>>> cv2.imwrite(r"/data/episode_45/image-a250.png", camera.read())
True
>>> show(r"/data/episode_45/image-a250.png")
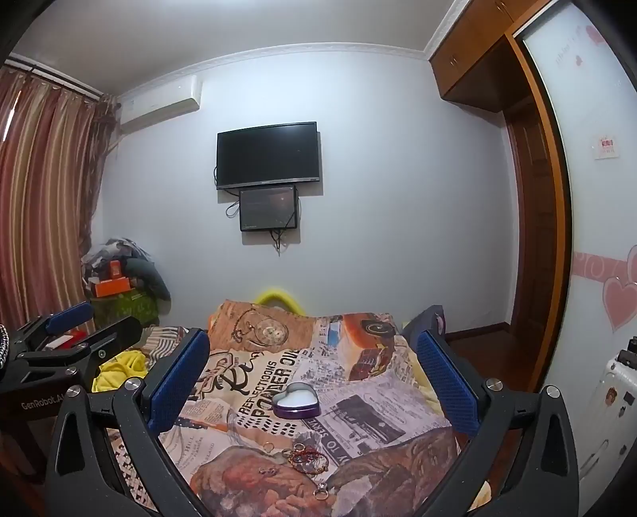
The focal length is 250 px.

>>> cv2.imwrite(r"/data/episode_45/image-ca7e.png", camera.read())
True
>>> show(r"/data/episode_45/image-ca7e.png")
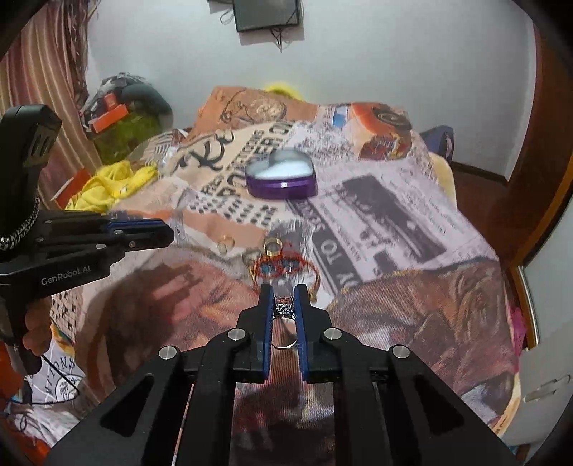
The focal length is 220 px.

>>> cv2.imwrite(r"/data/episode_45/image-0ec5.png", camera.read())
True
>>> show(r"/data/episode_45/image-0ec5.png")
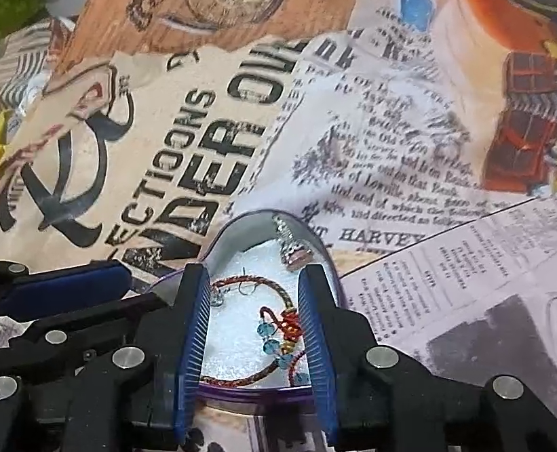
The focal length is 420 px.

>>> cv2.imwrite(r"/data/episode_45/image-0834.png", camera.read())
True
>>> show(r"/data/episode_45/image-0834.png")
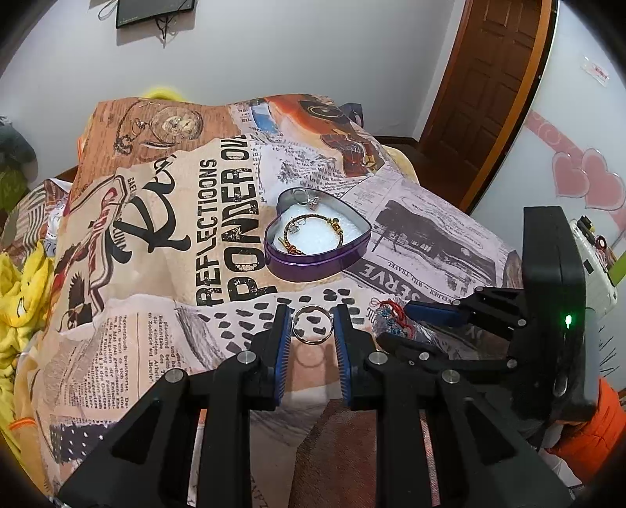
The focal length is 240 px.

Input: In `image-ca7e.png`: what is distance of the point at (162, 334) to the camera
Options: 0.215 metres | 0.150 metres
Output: 0.150 metres
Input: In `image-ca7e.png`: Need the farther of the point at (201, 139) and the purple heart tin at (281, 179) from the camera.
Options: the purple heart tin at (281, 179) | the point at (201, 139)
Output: the point at (201, 139)
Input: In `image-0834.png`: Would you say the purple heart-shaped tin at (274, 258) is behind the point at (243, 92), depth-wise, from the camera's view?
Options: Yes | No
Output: No
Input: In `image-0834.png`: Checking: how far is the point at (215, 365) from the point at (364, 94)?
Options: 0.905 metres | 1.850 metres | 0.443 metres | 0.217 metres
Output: 1.850 metres
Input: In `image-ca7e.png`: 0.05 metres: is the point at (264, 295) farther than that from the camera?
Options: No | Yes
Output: Yes
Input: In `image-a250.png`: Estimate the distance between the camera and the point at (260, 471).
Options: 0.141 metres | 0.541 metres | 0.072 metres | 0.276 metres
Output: 0.276 metres
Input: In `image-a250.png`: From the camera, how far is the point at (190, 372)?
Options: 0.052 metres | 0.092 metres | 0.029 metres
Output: 0.092 metres
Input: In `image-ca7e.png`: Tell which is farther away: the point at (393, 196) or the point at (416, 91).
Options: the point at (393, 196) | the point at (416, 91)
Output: the point at (416, 91)
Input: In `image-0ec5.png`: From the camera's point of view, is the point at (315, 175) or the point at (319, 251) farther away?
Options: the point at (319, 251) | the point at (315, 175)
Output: the point at (315, 175)
